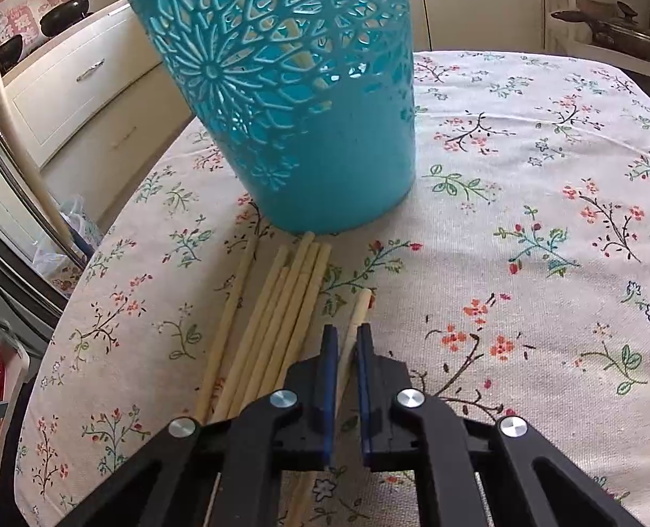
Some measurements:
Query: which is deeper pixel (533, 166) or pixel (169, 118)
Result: Comparing pixel (533, 166) with pixel (169, 118), the object at greater depth is pixel (169, 118).
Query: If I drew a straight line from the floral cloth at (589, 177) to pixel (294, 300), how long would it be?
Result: Straight-line distance, the floral cloth at (589, 177) to pixel (294, 300): 18.0 cm.
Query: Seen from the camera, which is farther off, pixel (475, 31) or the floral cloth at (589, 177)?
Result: Ranking pixel (475, 31) and the floral cloth at (589, 177) by depth, the farther comes out as pixel (475, 31).
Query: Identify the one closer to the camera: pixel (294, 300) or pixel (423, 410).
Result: Measured from the camera, the closer of pixel (294, 300) and pixel (423, 410) is pixel (423, 410).
